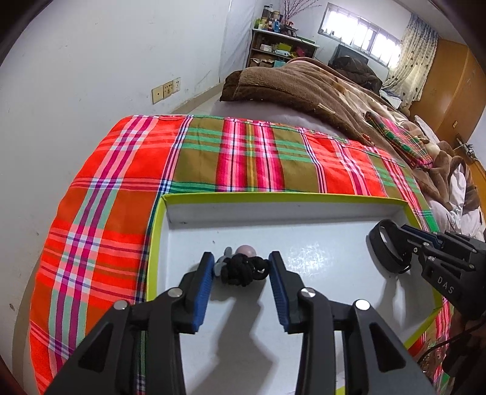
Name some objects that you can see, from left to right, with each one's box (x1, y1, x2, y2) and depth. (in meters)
- plaid tablecloth: [30, 116, 438, 393], 0.113 m
- wall socket: [163, 81, 173, 99], 0.836 m
- wall socket: [173, 77, 181, 93], 0.881 m
- brown blanket: [220, 58, 479, 210], 0.354 m

